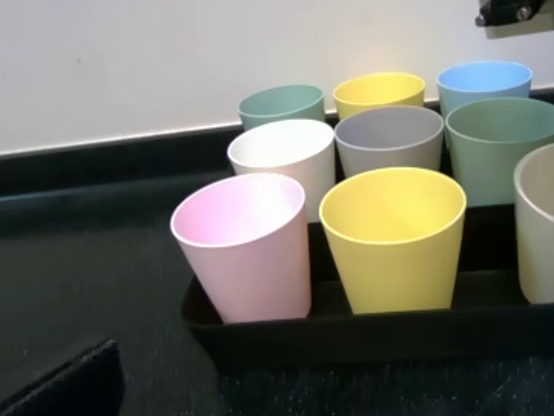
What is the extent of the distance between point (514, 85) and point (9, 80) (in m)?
0.463

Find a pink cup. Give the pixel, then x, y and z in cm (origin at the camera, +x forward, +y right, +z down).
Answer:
(244, 246), at (25.2, -1.5, 1.9)

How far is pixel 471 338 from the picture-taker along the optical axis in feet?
0.838

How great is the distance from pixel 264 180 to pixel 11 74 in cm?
34.4

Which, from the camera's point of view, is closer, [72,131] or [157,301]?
[157,301]

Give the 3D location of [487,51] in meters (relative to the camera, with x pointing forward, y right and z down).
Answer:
(0.429, 0.188, -0.140)

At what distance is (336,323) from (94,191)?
1.224ft

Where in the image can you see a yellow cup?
(392, 237)

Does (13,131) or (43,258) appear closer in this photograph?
(43,258)

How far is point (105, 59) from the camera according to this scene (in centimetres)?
48.7

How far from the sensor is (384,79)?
1.354 feet

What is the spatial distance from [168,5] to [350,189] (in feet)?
0.910

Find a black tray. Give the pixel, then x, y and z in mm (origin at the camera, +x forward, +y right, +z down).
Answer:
[419, 338], at (260, 78, 71)

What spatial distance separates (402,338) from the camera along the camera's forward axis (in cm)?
26.2

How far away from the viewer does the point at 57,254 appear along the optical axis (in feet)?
1.499

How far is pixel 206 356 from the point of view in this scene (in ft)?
1.033

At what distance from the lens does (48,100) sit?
20.34 inches

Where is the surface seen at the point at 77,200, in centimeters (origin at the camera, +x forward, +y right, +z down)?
(53.7, -20.3, -0.7)

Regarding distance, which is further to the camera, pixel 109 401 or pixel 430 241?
pixel 430 241

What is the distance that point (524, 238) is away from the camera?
0.247 m
